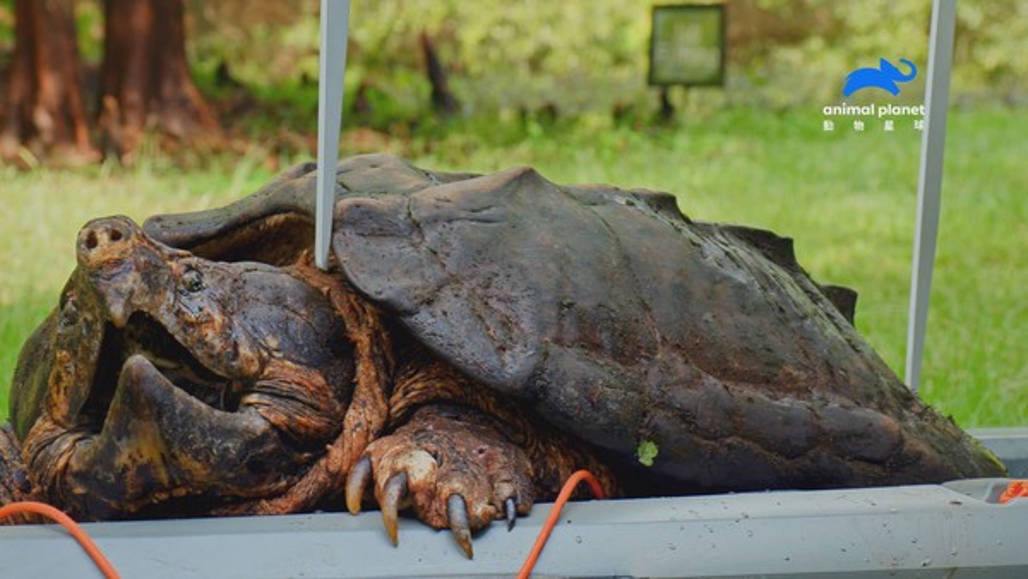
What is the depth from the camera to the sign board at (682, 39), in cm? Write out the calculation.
Edge pixels: (687, 4), (687, 85)
Real size parallel to the image plane ≈ 25.5 cm
Apparent size = 85 − 4 = 81 px
Focal length ≈ 2640 px
Distance from the camera = focal length × real size ÷ apparent size = 2640 × 25.5 ÷ 81 = 831.1 cm
